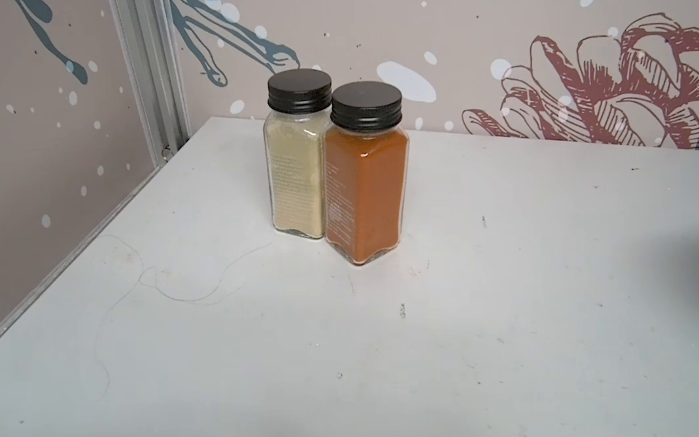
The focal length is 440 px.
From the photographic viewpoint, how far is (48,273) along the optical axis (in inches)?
14.34

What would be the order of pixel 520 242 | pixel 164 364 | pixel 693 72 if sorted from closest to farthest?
1. pixel 164 364
2. pixel 520 242
3. pixel 693 72

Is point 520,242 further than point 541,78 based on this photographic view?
No

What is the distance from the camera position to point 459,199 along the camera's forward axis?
0.378 metres

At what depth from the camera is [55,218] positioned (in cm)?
37.1

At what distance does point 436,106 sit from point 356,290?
0.253m

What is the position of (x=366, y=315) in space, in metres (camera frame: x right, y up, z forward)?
(0.009, -0.057, 0.272)

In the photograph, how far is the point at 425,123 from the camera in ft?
1.580

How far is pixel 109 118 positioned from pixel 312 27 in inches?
8.70

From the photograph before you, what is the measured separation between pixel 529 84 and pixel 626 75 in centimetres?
8.4

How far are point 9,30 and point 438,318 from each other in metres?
0.366

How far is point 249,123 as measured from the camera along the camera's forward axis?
19.63 inches

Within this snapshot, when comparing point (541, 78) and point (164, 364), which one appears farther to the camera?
point (541, 78)

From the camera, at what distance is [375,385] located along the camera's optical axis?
23.3cm

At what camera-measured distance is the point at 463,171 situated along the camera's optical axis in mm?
415

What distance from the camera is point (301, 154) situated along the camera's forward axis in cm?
29.3

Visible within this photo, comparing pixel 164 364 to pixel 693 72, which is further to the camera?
pixel 693 72

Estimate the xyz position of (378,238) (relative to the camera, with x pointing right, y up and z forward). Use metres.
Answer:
(0.019, -0.013, 0.303)

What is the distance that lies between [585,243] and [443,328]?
0.464 feet

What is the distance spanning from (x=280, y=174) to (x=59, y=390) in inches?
7.03

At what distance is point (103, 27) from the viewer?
41.2 cm

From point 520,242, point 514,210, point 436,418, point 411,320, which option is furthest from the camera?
point 514,210

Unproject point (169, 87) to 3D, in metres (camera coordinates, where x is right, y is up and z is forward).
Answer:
(-0.200, 0.134, 0.480)
